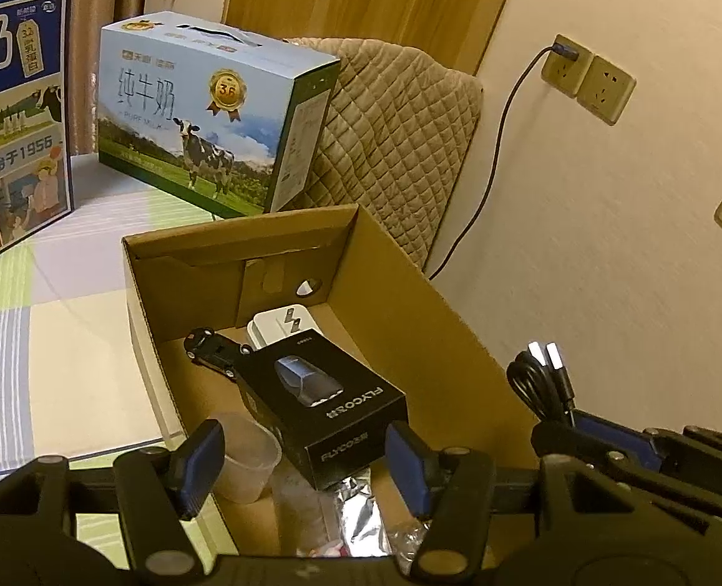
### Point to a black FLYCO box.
x=326, y=408

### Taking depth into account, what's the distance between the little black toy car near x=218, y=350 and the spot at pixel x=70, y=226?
0.256 m

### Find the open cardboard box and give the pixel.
x=445, y=320

